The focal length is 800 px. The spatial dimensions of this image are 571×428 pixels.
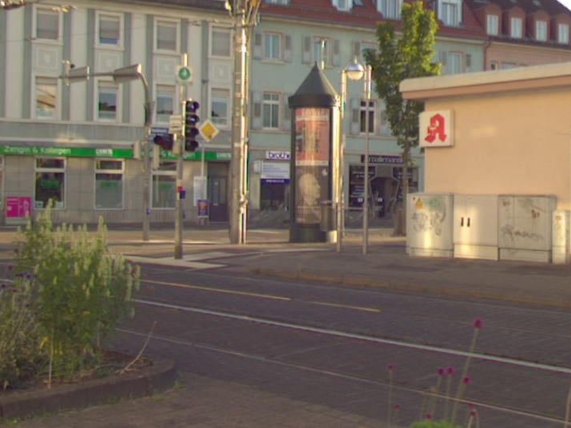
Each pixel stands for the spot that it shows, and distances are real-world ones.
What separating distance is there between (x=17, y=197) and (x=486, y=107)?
28.3 metres

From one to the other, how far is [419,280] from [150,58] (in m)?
31.7

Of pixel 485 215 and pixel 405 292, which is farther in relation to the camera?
pixel 485 215

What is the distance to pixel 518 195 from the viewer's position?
53.5ft

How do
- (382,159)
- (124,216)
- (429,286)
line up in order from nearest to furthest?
(429,286), (124,216), (382,159)

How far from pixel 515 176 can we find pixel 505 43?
34.6 metres

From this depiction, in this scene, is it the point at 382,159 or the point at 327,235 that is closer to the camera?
the point at 327,235

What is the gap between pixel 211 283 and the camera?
520 inches

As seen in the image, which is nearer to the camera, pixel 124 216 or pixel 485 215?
pixel 485 215

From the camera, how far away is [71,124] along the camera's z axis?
40.4 m

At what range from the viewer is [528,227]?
16.1 m

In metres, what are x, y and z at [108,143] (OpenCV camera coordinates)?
(-8.82, -3.51, 41.06)

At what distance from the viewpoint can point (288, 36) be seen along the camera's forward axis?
145 ft

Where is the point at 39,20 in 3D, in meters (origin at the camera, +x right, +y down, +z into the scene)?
(-12.01, -9.31, 40.00)

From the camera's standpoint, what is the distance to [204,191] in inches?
1683

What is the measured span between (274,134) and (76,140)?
1040 centimetres

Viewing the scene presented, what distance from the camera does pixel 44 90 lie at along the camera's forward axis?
40323mm

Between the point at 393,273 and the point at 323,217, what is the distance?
4.94 m

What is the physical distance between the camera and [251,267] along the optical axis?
1613 centimetres

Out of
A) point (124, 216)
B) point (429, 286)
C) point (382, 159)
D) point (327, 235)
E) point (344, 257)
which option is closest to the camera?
point (429, 286)

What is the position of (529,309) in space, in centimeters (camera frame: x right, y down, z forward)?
(319, 121, 1021)

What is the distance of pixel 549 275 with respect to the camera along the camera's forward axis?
1398cm

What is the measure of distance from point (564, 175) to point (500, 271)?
284cm
